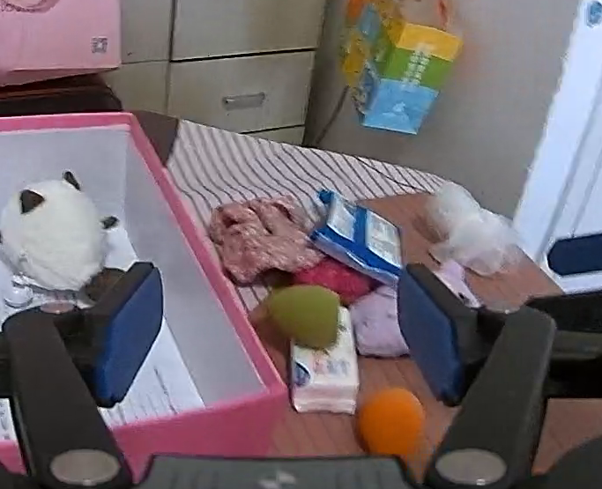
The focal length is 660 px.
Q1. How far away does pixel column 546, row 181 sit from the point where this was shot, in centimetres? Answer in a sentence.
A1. Looking through the camera, pixel column 546, row 181 is about 95.0 cm away.

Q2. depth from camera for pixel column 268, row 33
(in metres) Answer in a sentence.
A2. Pixel column 268, row 33 appears at a camera distance of 1.321 m.

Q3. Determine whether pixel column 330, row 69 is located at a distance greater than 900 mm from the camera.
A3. yes

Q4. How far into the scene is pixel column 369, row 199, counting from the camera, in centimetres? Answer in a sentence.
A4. Measured from the camera, pixel column 369, row 199 is 66.0 cm away.

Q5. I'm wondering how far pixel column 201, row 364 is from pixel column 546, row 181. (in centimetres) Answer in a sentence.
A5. A string stretched from pixel column 546, row 181 to pixel column 201, row 364 would measure 71.8 cm.

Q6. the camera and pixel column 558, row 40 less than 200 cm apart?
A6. yes

